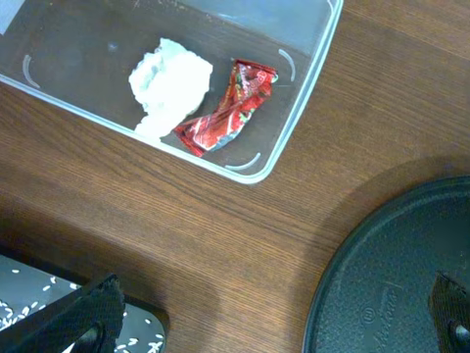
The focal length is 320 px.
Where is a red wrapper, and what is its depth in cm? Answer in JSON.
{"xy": [205, 132], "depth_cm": 29.7}
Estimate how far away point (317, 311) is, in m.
0.30
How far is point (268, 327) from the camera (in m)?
0.30
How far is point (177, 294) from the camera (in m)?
0.30
